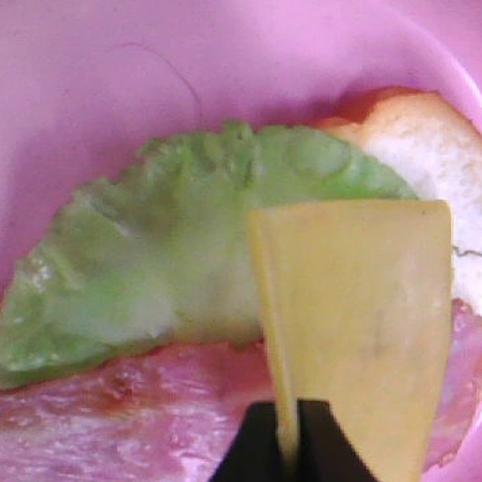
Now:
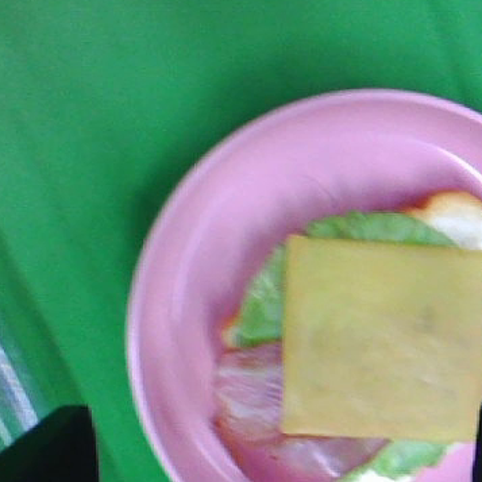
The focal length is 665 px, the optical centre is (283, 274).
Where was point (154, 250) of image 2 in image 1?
out of view
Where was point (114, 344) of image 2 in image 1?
out of view
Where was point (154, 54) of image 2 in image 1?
out of view
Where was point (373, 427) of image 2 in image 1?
out of view
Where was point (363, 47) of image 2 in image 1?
out of view
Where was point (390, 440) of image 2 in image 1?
out of view
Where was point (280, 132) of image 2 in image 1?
out of view
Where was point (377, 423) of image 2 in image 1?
out of view
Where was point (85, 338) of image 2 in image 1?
out of view
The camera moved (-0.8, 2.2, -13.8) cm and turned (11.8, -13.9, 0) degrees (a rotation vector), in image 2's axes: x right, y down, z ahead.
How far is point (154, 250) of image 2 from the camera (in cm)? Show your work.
In image 1: out of view, so can't triangulate
Depth by eye ≈ 26.6 cm
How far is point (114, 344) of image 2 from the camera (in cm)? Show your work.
In image 1: out of view, so can't triangulate
Depth by eye ≈ 30.0 cm
